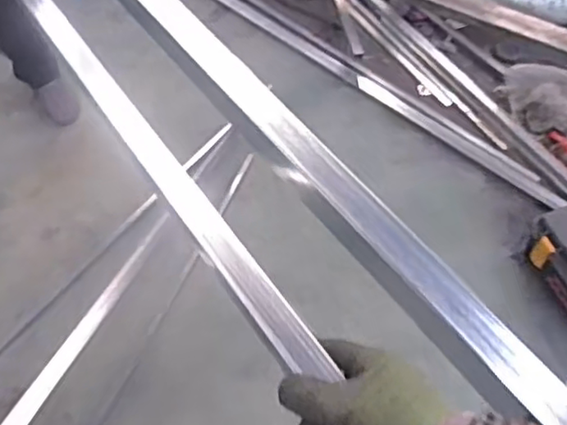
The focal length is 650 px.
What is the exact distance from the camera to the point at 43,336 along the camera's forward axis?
1.512 m

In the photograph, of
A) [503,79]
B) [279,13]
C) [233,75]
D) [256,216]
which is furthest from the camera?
[279,13]

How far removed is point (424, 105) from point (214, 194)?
65.8 cm

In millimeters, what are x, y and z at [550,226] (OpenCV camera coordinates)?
(585, 31, 1435)

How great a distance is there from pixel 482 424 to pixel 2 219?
1.540 meters

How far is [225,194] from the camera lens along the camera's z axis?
5.424 ft

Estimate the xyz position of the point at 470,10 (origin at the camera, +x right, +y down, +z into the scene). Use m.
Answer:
(0.487, -0.527, 1.683)

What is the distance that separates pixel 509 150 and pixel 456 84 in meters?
0.254

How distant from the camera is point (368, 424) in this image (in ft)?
1.482

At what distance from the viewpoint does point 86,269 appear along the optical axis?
1.586 meters

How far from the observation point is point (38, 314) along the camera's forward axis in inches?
59.60

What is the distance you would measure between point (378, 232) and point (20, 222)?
4.349 ft

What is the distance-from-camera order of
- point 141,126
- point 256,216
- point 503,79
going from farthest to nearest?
1. point 503,79
2. point 256,216
3. point 141,126

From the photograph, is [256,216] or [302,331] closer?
[302,331]

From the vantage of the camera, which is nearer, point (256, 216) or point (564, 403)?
point (564, 403)

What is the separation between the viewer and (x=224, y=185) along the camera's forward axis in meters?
1.653

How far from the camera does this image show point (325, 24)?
1.924 meters

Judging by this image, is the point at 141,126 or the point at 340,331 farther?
the point at 340,331

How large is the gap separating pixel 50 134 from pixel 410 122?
0.985 meters

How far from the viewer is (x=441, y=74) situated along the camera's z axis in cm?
187.1

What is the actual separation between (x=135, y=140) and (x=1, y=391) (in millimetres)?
1045

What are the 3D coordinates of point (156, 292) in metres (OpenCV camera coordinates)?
(-0.286, 0.179, 1.475)

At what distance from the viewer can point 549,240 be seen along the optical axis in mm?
1431
